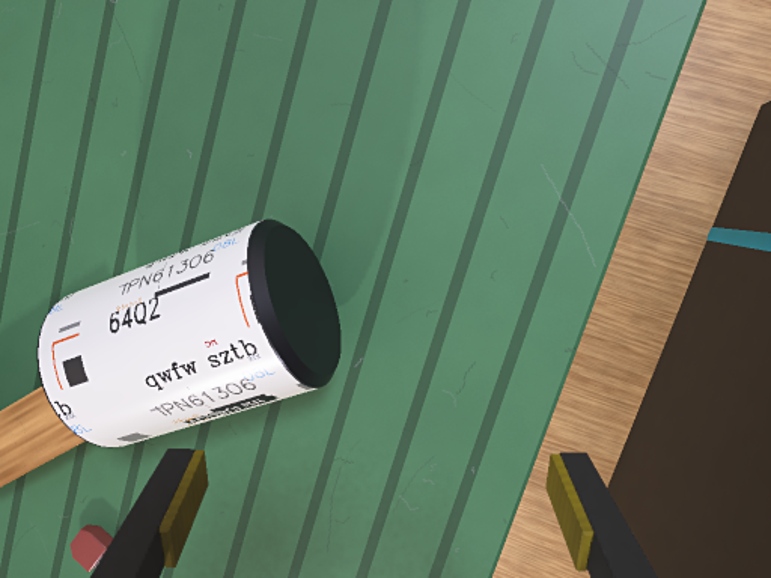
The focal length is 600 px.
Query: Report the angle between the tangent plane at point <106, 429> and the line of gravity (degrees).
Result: 49°
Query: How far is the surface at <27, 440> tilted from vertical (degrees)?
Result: 90°
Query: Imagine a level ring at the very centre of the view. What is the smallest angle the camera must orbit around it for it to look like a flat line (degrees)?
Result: 75°
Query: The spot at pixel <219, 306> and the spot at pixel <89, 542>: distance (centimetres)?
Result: 20 cm
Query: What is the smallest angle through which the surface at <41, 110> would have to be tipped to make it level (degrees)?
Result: 0°
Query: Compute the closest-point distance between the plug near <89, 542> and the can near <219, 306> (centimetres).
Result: 9 cm
